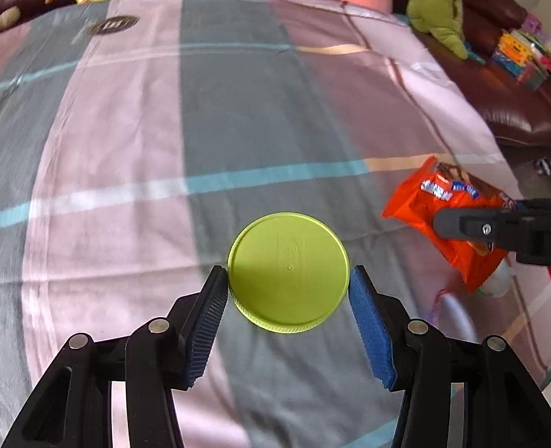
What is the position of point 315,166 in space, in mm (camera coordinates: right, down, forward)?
(34, -48, 233)

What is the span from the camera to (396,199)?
0.161 meters

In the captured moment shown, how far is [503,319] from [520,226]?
7.63 inches

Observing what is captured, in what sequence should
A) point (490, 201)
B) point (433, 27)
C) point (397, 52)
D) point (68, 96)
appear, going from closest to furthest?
point (490, 201), point (68, 96), point (397, 52), point (433, 27)

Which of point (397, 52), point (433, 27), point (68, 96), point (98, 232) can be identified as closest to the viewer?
point (98, 232)

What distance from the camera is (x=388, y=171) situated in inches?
9.89

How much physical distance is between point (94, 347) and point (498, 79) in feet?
4.379

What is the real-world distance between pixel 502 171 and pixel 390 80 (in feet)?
0.699

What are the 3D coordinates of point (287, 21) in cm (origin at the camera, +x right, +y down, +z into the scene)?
(1.6, -31.8, 36.3)

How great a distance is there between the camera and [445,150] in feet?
0.958

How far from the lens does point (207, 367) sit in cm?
14.6

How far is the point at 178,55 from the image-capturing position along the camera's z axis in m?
0.273

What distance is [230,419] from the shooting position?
0.439 feet

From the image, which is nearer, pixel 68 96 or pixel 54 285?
pixel 54 285

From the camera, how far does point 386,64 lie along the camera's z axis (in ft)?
1.127

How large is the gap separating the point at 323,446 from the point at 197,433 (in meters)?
0.076

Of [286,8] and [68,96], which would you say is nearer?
[68,96]

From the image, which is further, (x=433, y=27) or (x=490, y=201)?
(x=433, y=27)

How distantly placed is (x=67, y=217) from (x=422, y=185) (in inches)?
9.44

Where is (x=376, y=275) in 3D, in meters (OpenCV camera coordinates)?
(0.074, 0.039, 0.198)

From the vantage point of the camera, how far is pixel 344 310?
18.0 cm

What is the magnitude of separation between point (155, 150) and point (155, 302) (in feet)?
0.391

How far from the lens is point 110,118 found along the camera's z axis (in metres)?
0.213
